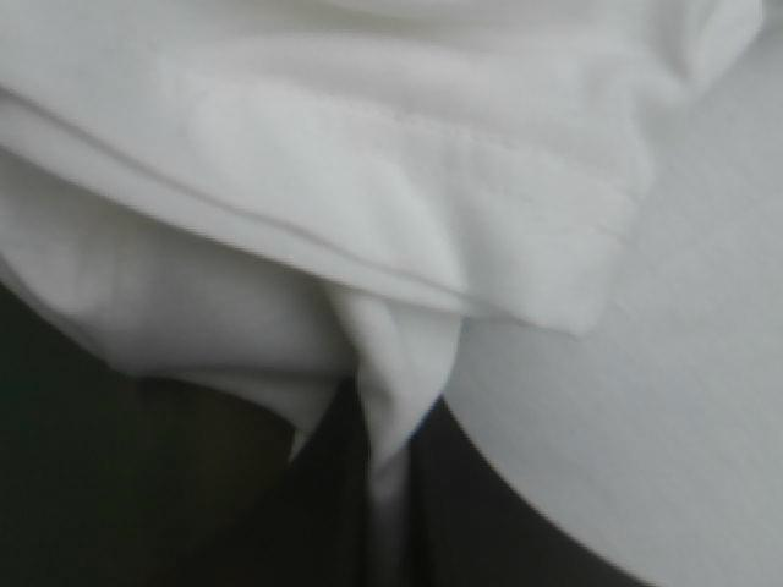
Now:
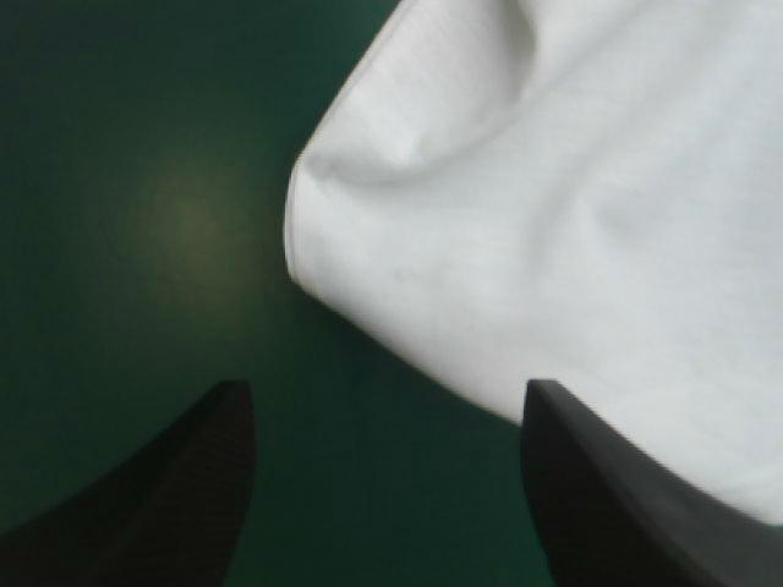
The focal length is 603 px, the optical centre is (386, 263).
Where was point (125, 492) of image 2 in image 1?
on the gripper
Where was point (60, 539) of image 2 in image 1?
on the gripper
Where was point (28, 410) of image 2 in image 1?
out of view
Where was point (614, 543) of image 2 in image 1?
on the gripper
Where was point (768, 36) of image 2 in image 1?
out of view
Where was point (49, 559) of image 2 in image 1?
on the gripper
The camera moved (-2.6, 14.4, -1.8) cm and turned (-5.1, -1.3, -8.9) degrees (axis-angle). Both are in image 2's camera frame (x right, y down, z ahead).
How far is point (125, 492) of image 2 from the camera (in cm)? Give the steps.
In image 1: it moves with the camera, so can't triangulate
Depth by eye ≈ 7.8 cm
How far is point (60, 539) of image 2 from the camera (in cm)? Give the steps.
In image 1: it moves with the camera, so can't triangulate
Depth by eye ≈ 6.7 cm
